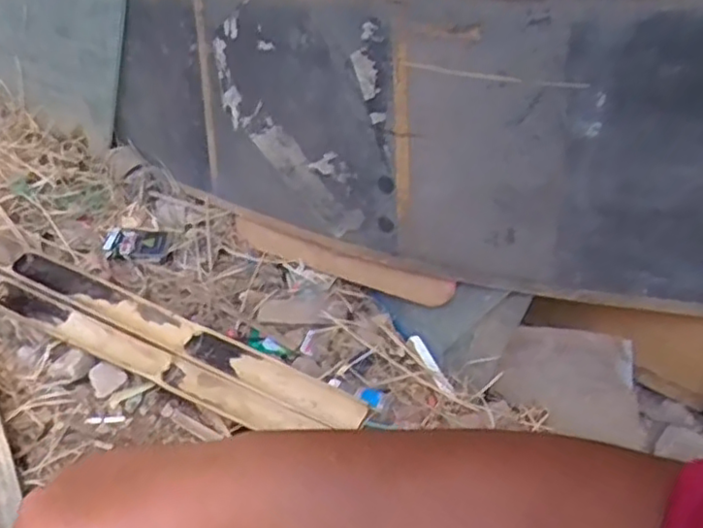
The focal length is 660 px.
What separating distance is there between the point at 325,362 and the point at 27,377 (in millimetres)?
459

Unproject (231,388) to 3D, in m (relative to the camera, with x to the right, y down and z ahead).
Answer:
(-0.171, 0.177, 0.942)

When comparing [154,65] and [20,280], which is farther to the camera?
[154,65]

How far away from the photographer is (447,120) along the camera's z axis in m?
0.836

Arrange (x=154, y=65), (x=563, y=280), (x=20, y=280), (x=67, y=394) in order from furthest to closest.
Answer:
(x=154, y=65), (x=20, y=280), (x=67, y=394), (x=563, y=280)

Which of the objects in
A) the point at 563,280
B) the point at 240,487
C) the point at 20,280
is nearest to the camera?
the point at 240,487

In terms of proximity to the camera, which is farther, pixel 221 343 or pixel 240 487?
pixel 221 343

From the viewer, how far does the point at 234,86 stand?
1.095 m

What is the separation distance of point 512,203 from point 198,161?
0.641 m

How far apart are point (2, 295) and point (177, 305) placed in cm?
28.6

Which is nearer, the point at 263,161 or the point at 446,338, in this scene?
the point at 446,338

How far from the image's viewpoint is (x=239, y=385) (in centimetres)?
94.7

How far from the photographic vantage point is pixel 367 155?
93.7 cm

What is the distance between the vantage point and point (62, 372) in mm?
1019

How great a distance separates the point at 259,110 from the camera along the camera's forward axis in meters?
1.060

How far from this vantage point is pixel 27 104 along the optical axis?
4.919 ft

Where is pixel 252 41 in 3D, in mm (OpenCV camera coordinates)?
(-151, -340, 1011)

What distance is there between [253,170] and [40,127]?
2.091 feet

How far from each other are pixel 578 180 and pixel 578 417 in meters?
0.362

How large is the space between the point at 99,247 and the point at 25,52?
571mm

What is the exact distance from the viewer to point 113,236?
1178 mm

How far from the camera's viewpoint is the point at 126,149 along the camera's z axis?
1.345 metres

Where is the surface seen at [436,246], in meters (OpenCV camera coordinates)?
(0.120, -0.025, 0.936)
